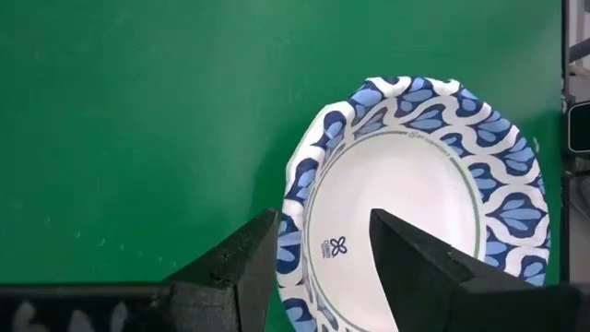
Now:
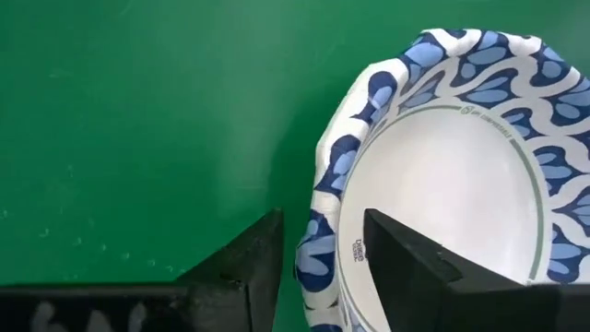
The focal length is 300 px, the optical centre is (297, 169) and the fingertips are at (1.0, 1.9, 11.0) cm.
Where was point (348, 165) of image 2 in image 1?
[308, 180]
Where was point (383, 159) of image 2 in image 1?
[347, 172]
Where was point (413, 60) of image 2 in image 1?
[357, 102]
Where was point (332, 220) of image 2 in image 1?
[297, 221]
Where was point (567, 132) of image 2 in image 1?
[489, 152]
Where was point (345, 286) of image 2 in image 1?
[313, 275]
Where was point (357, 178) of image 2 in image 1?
[324, 188]
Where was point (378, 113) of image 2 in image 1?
[332, 141]
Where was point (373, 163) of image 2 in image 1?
[338, 176]
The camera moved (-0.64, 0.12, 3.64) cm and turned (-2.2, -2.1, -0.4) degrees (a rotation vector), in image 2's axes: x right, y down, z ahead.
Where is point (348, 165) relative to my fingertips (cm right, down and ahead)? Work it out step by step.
Match in image 1: (308, 180)
Lens distortion: small
Without the rotation = (308, 180) rotated by (2.2, 2.1, 0.4) degrees = (319, 169)
Shift in x = 319 - 348 = -29 px
Pixels from centre = 319 - 297 = 22 px
Depth = (focal length × move right - pixels from centre × move ahead) / shift = (300 × (-0.64) - 22 × 3.64) / (-29) = (-192 - 80.08) / (-29) = -272.08 / (-29) = 9.4 cm
Right of the camera = (x - centre x) × depth / focal length = (348 - 297) × 9.4 / 300 = 1.6 cm
Down from the camera = (y - centre y) × depth / focal length = (165 - 169) × 9.4 / 300 = -0.1 cm
From the fingertips = (right, down, depth) - fingertips = (1.6, -0.1, 9.4) - (1.0, 1.9, 11.0) = (0.6, -2.0, -1.6) cm
Between the fingers? no
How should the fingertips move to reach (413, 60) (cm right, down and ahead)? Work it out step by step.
Match in image 1: (357, 102)
Lens distortion: small
Without the rotation = (357, 102) rotated by (2.2, 2.1, 0.4) degrees = (370, 90)
Shift in x = 370 - 413 = -43 px
Pixels from centre = 370 - 297 = 73 px
Depth = (focal length × move right - pixels from centre × move ahead) / shift = (300 × (-0.64) - 73 × 3.64) / (-43) = (-192 - 265.72) / (-43) = -457.72 / (-43) = 10.6 cm
Right of the camera = (x - centre x) × depth / focal length = (413 - 297) × 10.6 / 300 = 4.1 cm
Down from the camera = (y - centre y) × depth / focal length = (60 - 169) × 10.6 / 300 = -3.9 cm
From the fingertips = (right, down, depth) - fingertips = (4.1, -3.9, 10.6) - (1.0, 1.9, 11.0) = (3.1, -5.8, -0.4) cm
Between the fingers? no
